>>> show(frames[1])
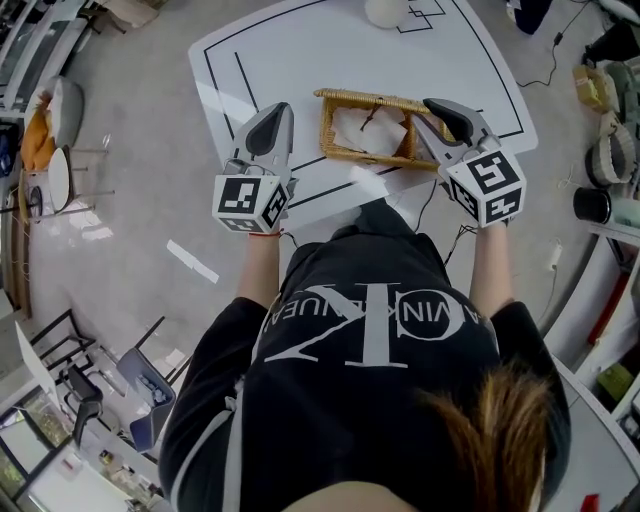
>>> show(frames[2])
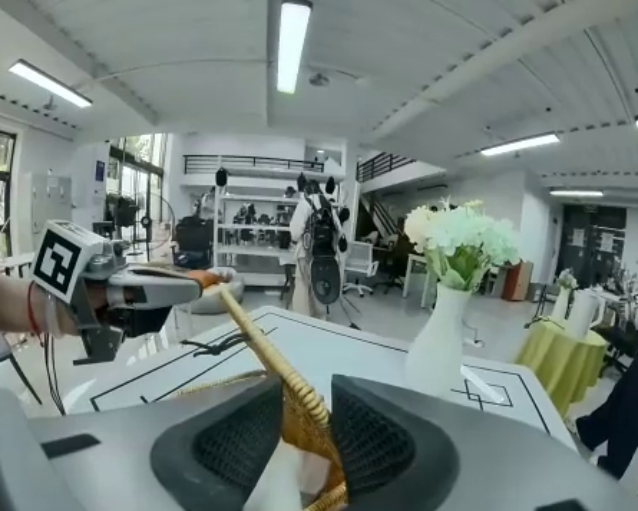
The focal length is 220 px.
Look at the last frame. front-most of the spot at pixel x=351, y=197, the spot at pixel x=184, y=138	the spot at pixel x=351, y=197
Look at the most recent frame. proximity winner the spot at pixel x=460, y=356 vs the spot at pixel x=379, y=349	the spot at pixel x=460, y=356
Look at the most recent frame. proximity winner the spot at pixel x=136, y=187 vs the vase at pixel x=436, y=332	the vase at pixel x=436, y=332
